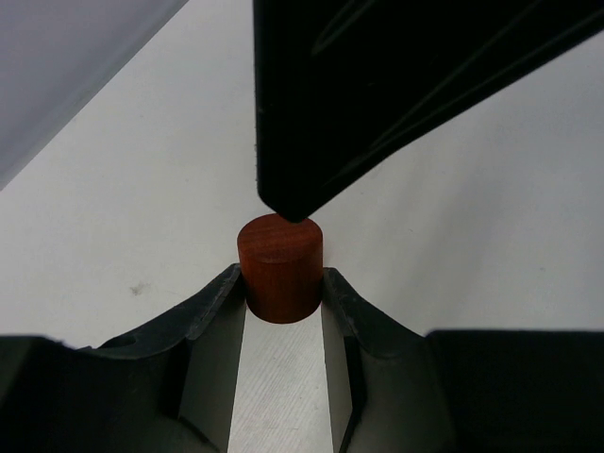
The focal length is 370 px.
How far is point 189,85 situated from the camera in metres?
0.51

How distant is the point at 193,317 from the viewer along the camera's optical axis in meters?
0.09

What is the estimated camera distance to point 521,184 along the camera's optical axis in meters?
0.40

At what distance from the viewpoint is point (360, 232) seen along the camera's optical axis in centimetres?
39.8

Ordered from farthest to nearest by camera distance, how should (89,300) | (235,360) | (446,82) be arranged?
(89,300) > (235,360) > (446,82)

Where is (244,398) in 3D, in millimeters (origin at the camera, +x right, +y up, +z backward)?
(-51, -159, -351)

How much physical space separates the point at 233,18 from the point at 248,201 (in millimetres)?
312

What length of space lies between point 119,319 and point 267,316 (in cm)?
32.9

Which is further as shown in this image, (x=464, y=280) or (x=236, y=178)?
(x=236, y=178)

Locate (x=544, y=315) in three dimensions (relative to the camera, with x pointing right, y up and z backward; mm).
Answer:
(232, -79, -345)

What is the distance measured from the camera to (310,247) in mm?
117

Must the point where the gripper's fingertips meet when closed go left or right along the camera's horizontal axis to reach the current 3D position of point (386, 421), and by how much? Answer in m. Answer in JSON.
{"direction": "right", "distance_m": 0.019}

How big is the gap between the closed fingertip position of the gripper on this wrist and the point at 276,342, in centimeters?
23.7

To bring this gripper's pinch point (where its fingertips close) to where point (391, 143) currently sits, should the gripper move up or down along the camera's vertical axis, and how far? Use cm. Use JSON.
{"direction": "up", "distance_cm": 3.4}

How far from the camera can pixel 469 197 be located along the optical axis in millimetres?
397

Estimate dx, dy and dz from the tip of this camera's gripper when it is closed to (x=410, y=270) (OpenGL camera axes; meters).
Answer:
(0.120, -0.022, -0.227)

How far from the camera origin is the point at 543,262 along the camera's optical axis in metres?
0.36

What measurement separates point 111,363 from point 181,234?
39.8 cm

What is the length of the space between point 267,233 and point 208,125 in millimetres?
398

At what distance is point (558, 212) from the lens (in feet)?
1.24

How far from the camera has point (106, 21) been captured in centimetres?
53.4

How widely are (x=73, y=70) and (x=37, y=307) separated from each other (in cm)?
34.1

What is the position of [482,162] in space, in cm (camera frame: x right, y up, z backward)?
(20.7, 7.8, -41.0)

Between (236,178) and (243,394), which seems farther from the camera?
(236,178)

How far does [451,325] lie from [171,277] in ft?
0.97

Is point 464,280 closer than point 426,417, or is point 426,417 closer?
point 426,417

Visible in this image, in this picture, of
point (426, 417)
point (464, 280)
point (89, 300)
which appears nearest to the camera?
point (426, 417)
